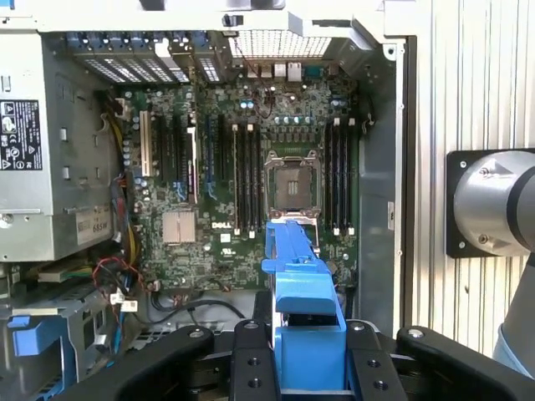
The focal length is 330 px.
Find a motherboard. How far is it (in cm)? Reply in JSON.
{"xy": [243, 167], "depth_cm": 45.8}
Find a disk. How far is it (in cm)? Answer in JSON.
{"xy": [297, 276], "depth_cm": 12.3}
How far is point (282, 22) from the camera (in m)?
0.30
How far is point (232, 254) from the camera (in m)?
0.47
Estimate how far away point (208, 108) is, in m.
0.45
